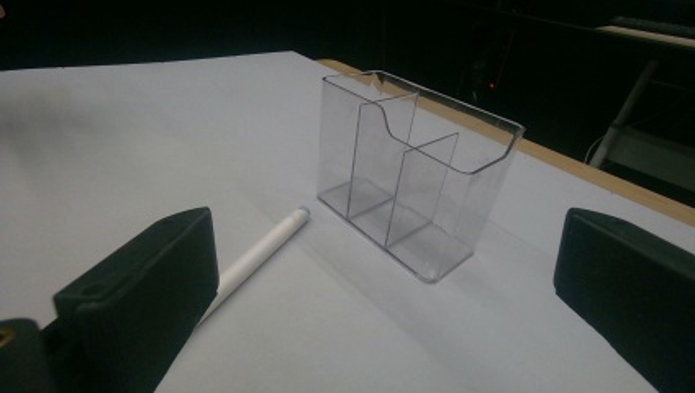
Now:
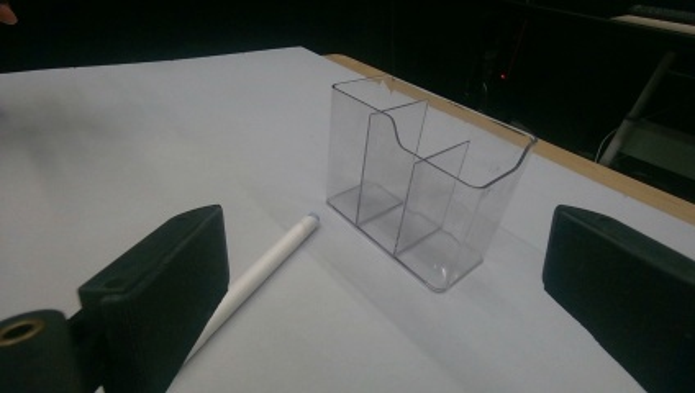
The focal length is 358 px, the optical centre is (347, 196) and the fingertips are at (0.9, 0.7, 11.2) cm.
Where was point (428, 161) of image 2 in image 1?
[419, 149]
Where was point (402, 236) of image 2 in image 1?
[392, 229]
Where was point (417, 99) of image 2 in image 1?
[408, 91]
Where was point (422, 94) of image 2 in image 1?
[413, 87]
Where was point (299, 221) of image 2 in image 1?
[289, 215]
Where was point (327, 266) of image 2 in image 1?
[317, 257]
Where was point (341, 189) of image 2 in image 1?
[332, 184]
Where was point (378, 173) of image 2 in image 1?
[368, 168]
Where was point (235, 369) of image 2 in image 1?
[224, 356]
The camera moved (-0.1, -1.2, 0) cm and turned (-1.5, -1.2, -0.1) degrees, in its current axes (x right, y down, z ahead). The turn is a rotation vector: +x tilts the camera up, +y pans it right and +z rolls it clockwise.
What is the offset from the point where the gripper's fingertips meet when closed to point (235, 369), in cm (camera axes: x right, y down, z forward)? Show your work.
Same point in image 1: (224, 356)
Lens distortion: small
Corrected for the turn = (224, 356) rotated by (1.5, 1.2, 0.1) degrees = (233, 344)
Shift in y = 344 - 369 = -25 px
Pixels from centre = 344 - 196 = 148 px
Depth = (focal length × move down - pixels from centre × move ahead) / shift = (358 × (-1.2) - 148 × 0) / (-25) = (-429.6 - 0) / (-25) = -429.6 / (-25) = 17.2 cm
Right of the camera = (x - centre x) × depth / focal length = (235 - 347) × 17.2 / 358 = -5.4 cm
Down from the camera = (y - centre y) × depth / focal length = (369 - 196) × 17.2 / 358 = 8.3 cm
Offset = (right, down, depth) - fingertips = (-5.4, 8.3, 17.2) - (0.9, 0.7, 11.2) = (-6.3, 7.6, 6.0) cm
Between the fingers? no
